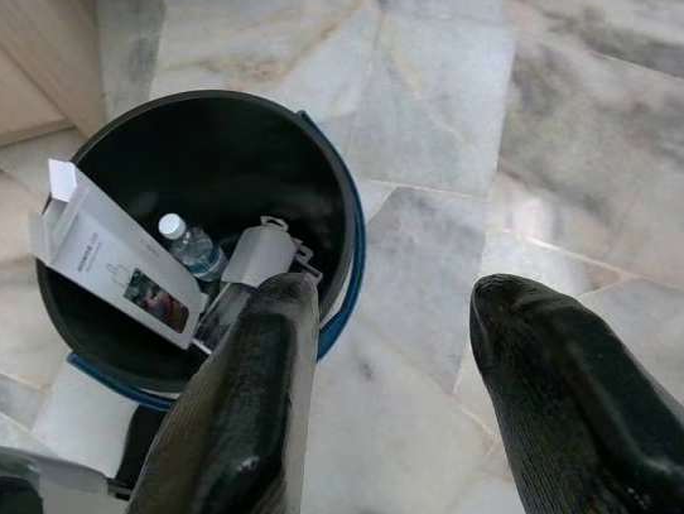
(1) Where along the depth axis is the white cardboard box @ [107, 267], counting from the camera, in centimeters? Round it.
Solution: Around 50 cm.
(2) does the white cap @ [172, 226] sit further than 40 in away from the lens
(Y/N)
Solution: N.
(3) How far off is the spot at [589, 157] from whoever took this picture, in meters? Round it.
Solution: Around 0.81 m.
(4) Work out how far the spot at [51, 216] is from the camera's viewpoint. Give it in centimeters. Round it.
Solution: Around 45 cm.
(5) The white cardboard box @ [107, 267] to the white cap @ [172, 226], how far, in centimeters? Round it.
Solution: Around 13 cm.
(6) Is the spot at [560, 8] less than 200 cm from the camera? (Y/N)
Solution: Y.
